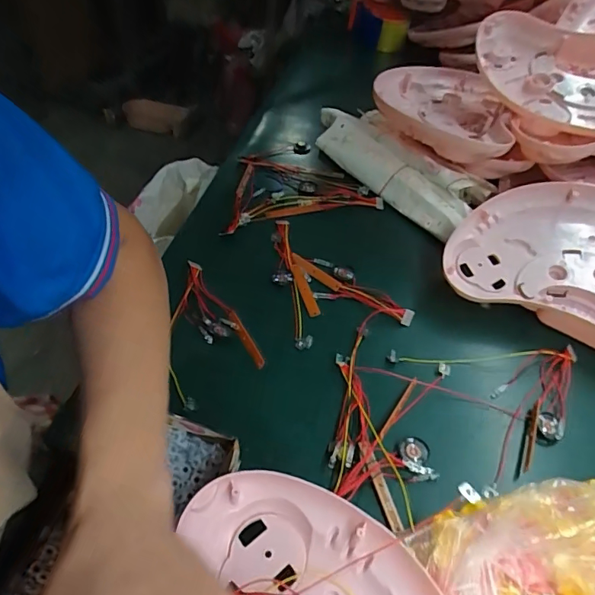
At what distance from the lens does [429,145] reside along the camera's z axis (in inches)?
24.39

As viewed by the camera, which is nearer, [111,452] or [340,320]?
[111,452]

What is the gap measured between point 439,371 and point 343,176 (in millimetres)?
359

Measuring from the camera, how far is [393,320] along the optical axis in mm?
530

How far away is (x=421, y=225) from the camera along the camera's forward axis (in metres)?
0.632

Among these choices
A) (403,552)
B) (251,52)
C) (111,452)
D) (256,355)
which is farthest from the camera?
(251,52)

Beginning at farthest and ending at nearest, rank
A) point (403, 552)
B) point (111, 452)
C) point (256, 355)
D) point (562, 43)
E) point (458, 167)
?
point (562, 43), point (458, 167), point (256, 355), point (403, 552), point (111, 452)

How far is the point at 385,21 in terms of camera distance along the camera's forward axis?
1.110m

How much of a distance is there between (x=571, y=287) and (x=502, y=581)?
35.7cm

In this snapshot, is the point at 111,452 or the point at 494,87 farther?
the point at 494,87

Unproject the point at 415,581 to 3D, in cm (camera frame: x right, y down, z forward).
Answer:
(7.9, 19.0, 30.8)

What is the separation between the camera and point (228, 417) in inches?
17.47

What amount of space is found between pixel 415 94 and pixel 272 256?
425 mm

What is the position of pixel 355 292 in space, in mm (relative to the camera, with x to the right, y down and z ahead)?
(70, -7, 553)

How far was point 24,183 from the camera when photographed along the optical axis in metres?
0.249

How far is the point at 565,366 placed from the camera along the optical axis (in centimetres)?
49.6

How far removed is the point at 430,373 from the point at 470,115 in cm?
50.4

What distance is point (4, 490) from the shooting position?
267mm

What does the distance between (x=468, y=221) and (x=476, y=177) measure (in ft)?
0.361

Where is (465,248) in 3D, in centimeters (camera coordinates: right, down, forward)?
(21.3, -6.2, 58.2)

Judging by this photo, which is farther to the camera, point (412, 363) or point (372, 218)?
point (372, 218)

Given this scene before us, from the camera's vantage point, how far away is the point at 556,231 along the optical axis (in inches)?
23.40

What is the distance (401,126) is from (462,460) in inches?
17.30
